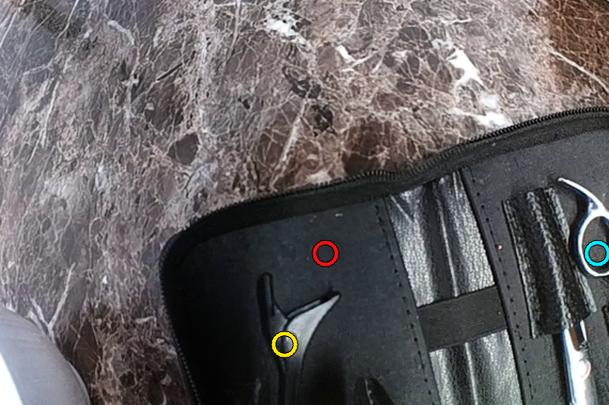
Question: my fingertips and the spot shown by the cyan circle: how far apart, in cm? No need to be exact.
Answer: Roughly 12 cm.

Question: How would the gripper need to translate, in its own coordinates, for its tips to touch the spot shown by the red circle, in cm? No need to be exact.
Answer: Head 0 cm to the right, 1 cm up and 5 cm forward.

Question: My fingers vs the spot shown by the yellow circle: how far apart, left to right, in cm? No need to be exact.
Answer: From here, 1 cm to the left.

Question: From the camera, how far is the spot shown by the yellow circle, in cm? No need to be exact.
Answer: Around 13 cm.

